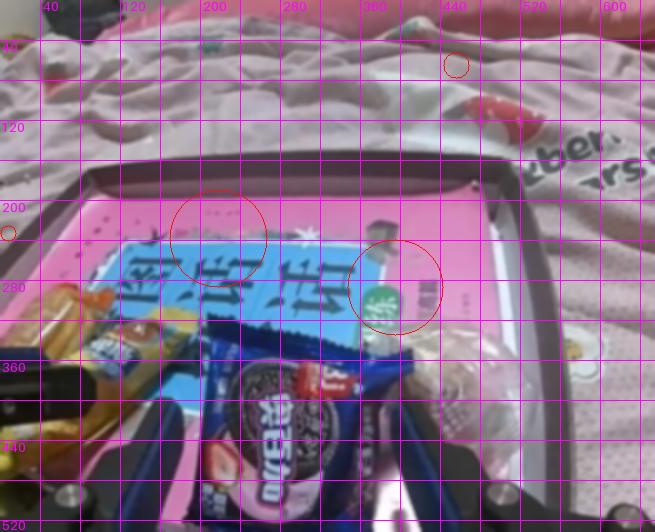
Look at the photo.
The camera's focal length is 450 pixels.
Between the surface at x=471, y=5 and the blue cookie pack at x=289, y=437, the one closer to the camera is the blue cookie pack at x=289, y=437.
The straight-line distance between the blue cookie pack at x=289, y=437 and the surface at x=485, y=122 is 272mm.
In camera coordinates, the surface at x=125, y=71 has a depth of 514mm.
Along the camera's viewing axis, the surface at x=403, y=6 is 562mm out.
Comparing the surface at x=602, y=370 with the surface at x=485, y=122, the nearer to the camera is the surface at x=602, y=370.
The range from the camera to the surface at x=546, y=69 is 376mm.
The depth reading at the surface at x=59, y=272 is 257mm.
